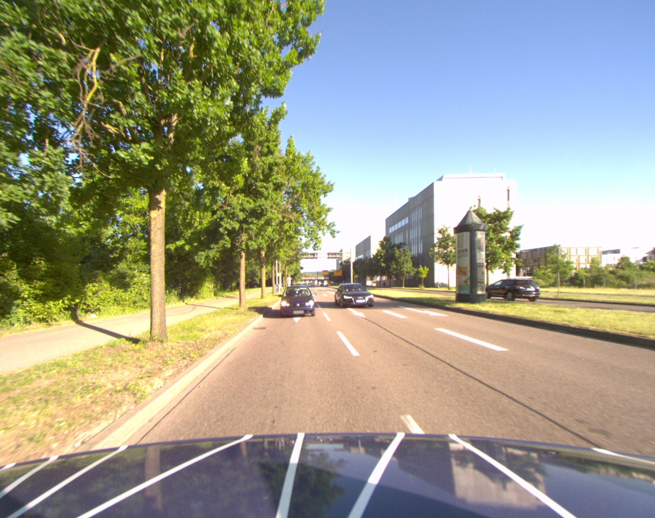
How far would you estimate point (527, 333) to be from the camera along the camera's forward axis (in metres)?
9.22

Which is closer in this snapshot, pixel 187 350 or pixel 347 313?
pixel 187 350

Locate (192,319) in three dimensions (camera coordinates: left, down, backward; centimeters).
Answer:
(623, 276, -1279)

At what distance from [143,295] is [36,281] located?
6.19 metres

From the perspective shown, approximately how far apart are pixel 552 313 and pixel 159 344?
14162 millimetres

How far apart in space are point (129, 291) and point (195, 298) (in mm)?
8530

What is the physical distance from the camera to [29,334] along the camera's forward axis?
767 cm

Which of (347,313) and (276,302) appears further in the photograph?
(276,302)

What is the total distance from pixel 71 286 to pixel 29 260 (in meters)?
1.32

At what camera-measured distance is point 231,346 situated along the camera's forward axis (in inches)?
295

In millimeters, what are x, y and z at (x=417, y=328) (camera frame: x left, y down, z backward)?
(-3042, 2432, -10303)

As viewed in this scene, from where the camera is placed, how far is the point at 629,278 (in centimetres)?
5439

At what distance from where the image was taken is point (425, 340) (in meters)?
8.40

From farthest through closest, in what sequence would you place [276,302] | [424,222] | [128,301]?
1. [424,222]
2. [276,302]
3. [128,301]

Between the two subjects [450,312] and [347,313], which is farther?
[347,313]

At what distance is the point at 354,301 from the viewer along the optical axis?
18.0m

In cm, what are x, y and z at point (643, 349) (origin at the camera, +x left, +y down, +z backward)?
(-658, 191, -667)

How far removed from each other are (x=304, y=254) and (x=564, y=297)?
30.5 m

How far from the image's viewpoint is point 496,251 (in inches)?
1380

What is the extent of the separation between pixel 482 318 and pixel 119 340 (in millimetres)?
12849

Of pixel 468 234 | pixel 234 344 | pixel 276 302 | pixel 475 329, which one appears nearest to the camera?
pixel 234 344

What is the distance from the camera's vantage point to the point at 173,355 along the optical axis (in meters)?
6.07

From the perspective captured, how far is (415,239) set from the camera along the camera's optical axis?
79806 millimetres
